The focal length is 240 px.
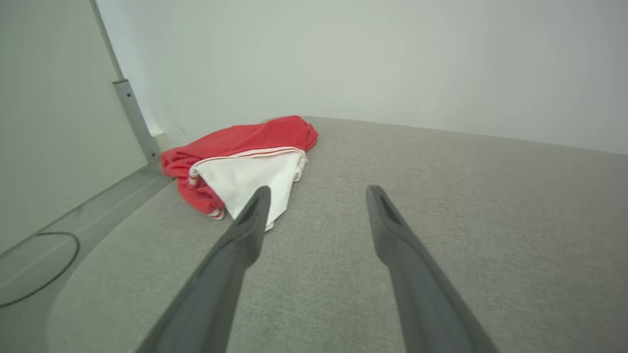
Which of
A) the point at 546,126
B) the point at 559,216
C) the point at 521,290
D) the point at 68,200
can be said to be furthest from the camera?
the point at 68,200

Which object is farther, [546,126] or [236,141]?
[546,126]

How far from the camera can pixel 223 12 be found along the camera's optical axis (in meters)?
0.613

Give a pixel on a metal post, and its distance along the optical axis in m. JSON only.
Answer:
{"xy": [135, 117], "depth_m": 0.781}

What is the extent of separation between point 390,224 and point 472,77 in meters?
0.628

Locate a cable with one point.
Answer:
[77, 248]

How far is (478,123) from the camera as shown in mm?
583

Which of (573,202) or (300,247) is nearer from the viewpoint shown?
(300,247)

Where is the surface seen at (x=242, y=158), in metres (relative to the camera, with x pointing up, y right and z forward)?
(0.034, -0.085, 0.285)

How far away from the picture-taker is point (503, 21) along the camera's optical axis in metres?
0.468

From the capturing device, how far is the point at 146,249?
0.242 metres

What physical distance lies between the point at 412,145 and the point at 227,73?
23.38 inches

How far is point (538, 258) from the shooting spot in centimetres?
20.6

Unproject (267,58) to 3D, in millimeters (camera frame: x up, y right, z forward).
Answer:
(355, -127, 646)

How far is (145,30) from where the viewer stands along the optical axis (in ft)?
2.294

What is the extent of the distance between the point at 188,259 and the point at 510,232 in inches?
12.55

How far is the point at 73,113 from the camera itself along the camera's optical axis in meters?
0.625

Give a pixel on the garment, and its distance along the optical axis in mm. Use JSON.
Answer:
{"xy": [245, 147], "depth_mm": 310}

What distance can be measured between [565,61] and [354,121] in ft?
1.563

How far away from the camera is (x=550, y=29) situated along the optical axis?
45.0 centimetres
